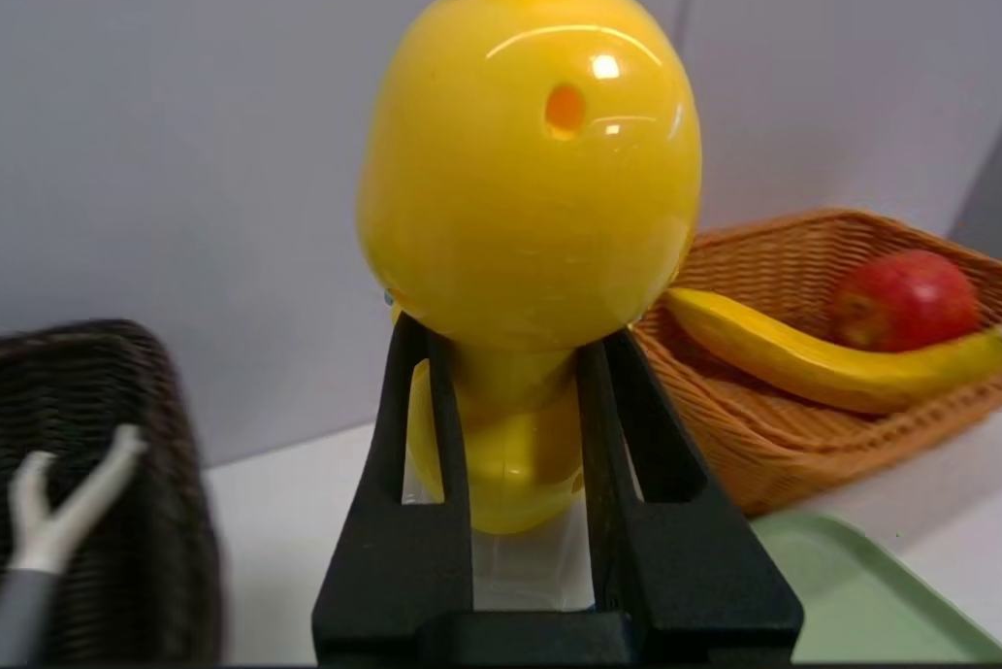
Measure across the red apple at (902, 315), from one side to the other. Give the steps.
Physical span ≈ 6.3 cm
Edges: (886, 255), (912, 350)
Apparent span = sqrt((912 - 886)^2 + (350 - 255)^2) = 98 px
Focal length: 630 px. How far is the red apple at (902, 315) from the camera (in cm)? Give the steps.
Depth = focal length * physical span / apparent span = 630 * 6.3 / 98 = 40.5 cm
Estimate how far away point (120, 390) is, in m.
0.275
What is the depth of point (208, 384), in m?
0.321
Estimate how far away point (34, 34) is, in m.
0.219
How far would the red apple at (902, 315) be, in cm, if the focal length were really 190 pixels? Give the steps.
Depth = focal length * physical span / apparent span = 190 * 6.3 / 98 = 12.2 cm
